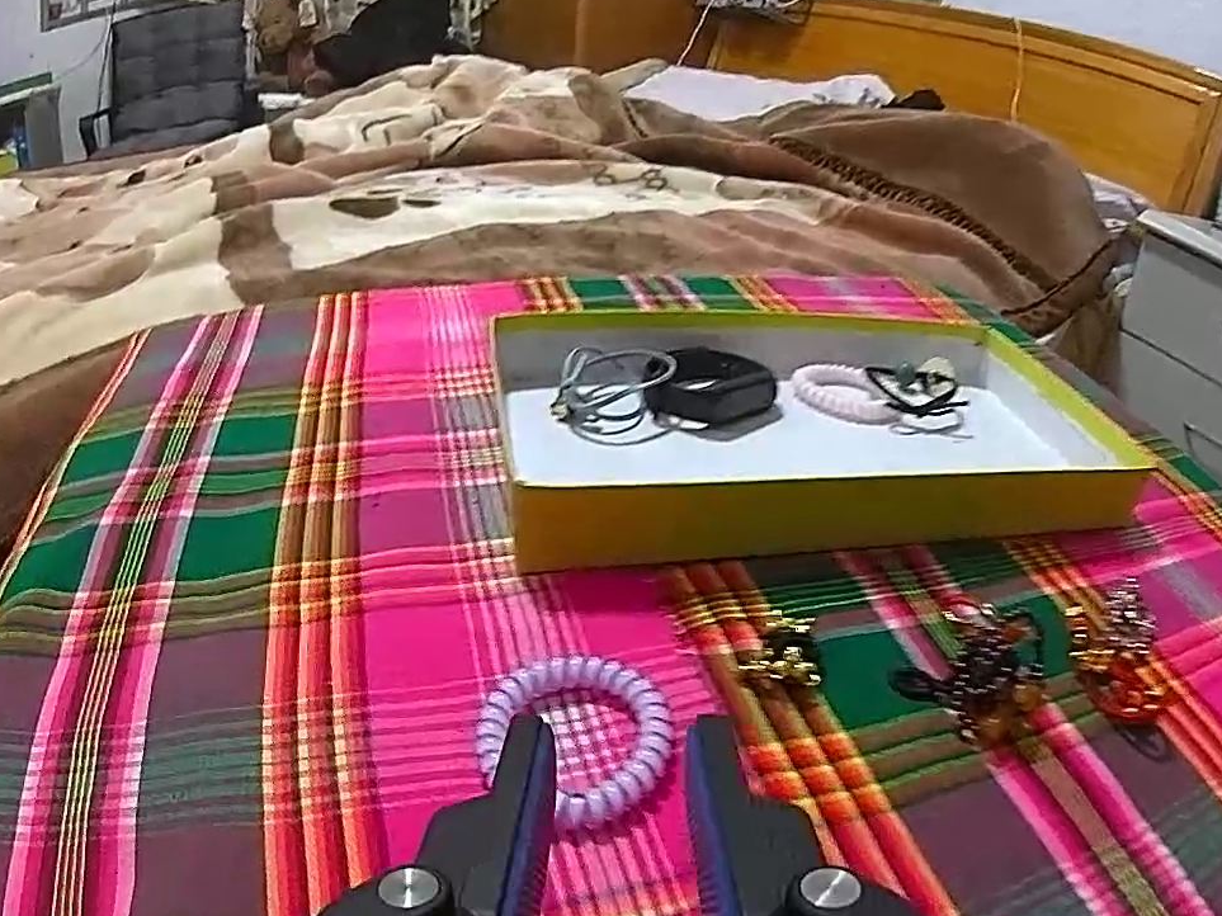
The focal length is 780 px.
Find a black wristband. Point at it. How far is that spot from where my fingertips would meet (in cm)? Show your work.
Where the fingertips would meet: at (625, 738), depth ≈ 13.1 cm
Black wristband: at (716, 390), depth ≈ 33.0 cm
Forward = object depth - fingertip depth = 33.0 - 13.1 = 19.9 cm
Right of the fingertips ≈ 3.9 cm
Down from the fingertips ≈ -9.7 cm
Distance = √(forward² + right² + down²) = √(19.9² + 3.9² + (-9.7)²) = 22.5 cm
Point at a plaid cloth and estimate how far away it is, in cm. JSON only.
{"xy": [251, 619], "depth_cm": 22.7}
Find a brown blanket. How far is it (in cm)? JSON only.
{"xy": [406, 212], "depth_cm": 77.4}
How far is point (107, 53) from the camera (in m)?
1.707
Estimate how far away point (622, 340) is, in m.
0.370
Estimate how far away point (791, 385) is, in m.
0.383
